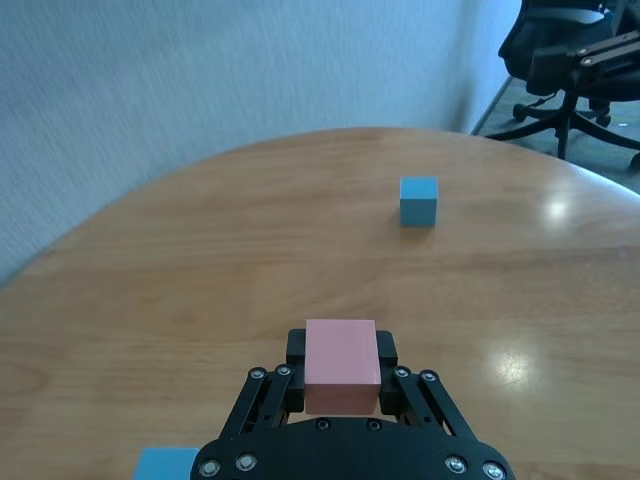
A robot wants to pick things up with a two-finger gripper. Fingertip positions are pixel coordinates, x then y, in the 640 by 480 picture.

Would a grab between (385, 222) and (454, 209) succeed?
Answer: Yes

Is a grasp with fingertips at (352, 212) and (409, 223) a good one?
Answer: No

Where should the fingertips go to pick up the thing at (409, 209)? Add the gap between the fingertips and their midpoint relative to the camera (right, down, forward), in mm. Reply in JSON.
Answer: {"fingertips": [[387, 209], [449, 210]], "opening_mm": 52, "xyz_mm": [90, -30, 344]}

